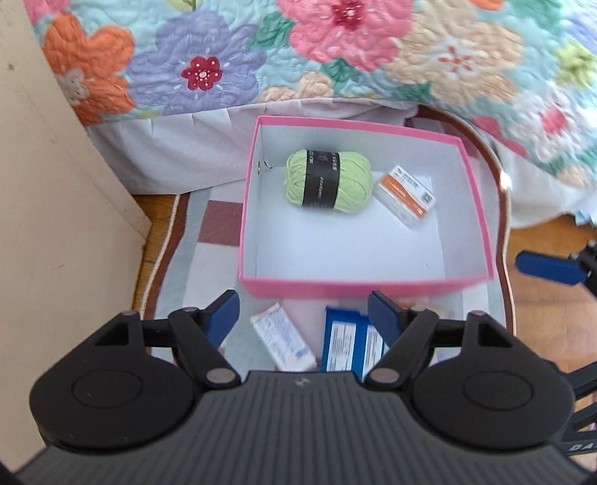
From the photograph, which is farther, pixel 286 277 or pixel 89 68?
pixel 286 277

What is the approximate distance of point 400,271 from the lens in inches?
14.66

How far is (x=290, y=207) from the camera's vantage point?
1.308 ft

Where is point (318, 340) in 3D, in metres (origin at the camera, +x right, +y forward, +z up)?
(0.022, 0.329, -0.139)

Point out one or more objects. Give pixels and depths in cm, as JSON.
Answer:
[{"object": "blue packet", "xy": [351, 345], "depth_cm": 31.2}, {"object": "patterned rug", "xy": [209, 239], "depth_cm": 37.9}, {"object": "orange label", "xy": [407, 194], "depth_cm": 38.2}, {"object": "floral quilt", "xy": [336, 56], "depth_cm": 30.5}, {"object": "white packet", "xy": [284, 340], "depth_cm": 30.7}, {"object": "pink box", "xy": [358, 287], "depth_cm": 26.8}]

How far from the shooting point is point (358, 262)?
37.4 centimetres

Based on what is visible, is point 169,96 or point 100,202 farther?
point 169,96

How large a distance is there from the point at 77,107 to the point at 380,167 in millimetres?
435

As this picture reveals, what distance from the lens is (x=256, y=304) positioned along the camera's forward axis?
0.344 m

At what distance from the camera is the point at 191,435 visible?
0.040 metres

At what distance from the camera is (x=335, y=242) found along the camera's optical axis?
15.08 inches

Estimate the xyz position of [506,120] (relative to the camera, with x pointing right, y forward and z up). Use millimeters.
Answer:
(270, 270, 144)

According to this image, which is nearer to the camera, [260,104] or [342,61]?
[342,61]

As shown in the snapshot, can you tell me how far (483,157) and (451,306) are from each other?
0.766 feet

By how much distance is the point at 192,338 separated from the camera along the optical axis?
0.253ft

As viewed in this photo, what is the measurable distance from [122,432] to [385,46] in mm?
364

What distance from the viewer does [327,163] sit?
0.345m

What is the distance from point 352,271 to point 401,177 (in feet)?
0.518
